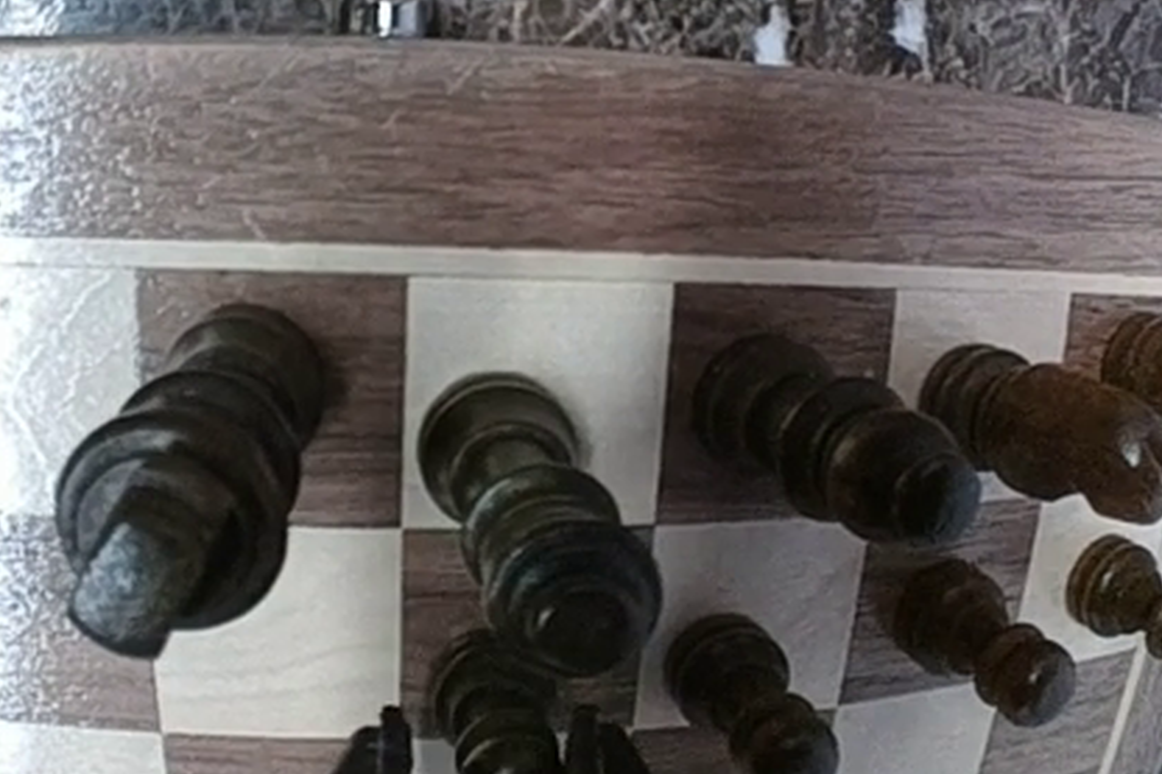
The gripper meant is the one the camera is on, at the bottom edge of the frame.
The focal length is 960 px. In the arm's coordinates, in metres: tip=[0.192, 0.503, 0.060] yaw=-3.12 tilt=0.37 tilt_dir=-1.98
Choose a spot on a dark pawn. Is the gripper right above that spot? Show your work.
Dark pawn: pixel (506, 739)
Where the gripper would land: (489, 764)
Error right in the image: about 0.000 m
Error up in the image: about 0.007 m
Image right, in the arm's axes = (cos(yaw), sin(yaw)) = (cos(-3.12), sin(-3.12)) = (-1.000, -0.022)
Image up, in the arm's axes = (-sin(yaw), cos(yaw)) = (0.022, -1.000)
Move = error right * image right + error up * image up = 0.000 * (-1.000, -0.022) + 0.007 * (0.022, -1.000) = (0.000, -0.007) m
New position = tip + move = (0.192, 0.503) + (0.000, -0.007) = (0.192, 0.496) m
Distance to move = sqrt(0.000^2 + (-0.007)^2) = 0.007 m
Lined up (within 0.02 m)? 0.007 < 0.02, so yes
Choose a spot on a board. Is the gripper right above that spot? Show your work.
Board: pixel (456, 138)
Where the gripper would land: (489, 764)
Error right in the image: about -0.001 m
Error up in the image: about 0.065 m
Image right, in the arm's axes = (cos(yaw), sin(yaw)) = (cos(-3.12), sin(-3.12)) = (-1.000, -0.022)
Image up, in the arm's axes = (-sin(yaw), cos(yaw)) = (0.022, -1.000)
Move = error right * image right + error up * image up = -0.001 * (-1.000, -0.022) + 0.065 * (0.022, -1.000) = (0.002, -0.065) m
New position = tip + move = (0.192, 0.503) + (0.002, -0.065) = (0.194, 0.438) m
Distance to move = sqrt(0.002^2 + (-0.065)^2) = 0.065 m
Lined up (within 0.02 m)? 0.065 >= 0.02, so no
